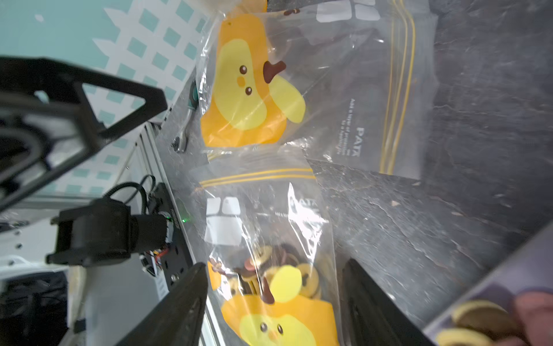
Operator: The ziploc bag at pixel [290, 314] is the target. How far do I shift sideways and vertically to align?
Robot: 1.6 centimeters to the right, then 9.3 centimeters down.
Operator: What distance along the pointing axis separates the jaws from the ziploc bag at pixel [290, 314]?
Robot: About 3.5 centimeters.
